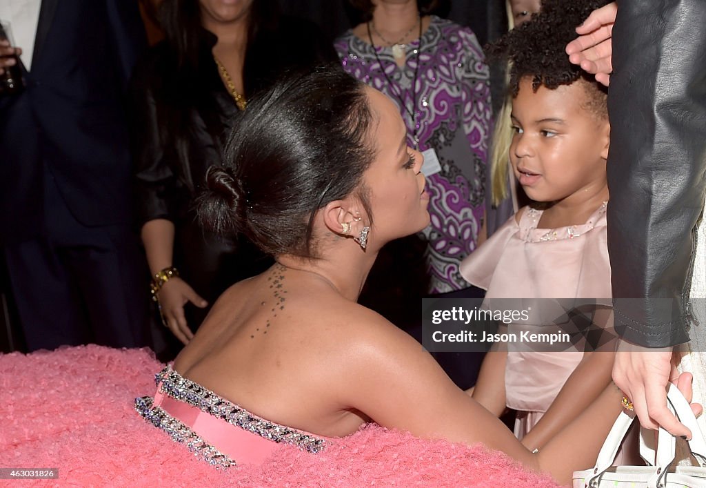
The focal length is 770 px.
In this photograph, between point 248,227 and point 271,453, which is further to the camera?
point 248,227

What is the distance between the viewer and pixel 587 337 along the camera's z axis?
1.86 meters

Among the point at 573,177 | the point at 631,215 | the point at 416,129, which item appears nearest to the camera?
the point at 631,215

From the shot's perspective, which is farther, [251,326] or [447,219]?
[447,219]

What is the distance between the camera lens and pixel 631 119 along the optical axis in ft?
3.84

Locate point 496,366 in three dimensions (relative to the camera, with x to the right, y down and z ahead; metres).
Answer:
(0.38, 0.33, 2.05)

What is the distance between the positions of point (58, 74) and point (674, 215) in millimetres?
2318

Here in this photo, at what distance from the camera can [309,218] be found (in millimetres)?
1573

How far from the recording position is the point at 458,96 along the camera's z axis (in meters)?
2.66

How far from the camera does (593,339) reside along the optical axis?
1849 millimetres

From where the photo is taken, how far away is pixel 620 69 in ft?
3.91

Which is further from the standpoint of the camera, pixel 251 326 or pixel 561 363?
pixel 561 363

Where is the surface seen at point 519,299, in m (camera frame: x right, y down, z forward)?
(0.43, 0.14, 2.00)

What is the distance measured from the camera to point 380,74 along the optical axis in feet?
8.74

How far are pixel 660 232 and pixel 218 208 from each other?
0.87 metres

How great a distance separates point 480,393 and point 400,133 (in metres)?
0.79

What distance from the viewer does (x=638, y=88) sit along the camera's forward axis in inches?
45.4

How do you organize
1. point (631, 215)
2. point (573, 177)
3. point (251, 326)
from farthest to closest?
point (573, 177) → point (251, 326) → point (631, 215)

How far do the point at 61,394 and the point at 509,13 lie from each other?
190cm

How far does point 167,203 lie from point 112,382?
3.39ft

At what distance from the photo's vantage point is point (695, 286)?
1317mm

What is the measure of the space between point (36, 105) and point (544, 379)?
2.03m

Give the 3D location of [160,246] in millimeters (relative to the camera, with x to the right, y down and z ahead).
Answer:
(-662, 9, 2629)
